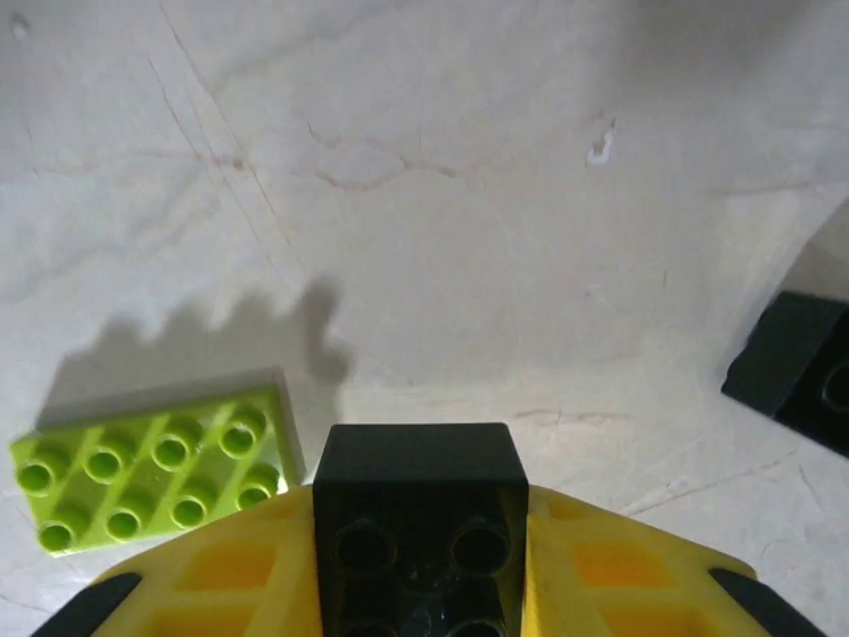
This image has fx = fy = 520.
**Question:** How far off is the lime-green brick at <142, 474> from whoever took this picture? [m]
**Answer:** 0.125 m

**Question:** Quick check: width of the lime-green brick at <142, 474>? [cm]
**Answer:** 3.0 cm

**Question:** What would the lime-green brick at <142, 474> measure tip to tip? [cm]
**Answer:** 6.1 cm

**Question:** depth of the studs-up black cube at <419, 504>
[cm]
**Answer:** 7.8 cm

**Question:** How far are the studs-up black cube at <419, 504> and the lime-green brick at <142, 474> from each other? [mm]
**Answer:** 83 mm

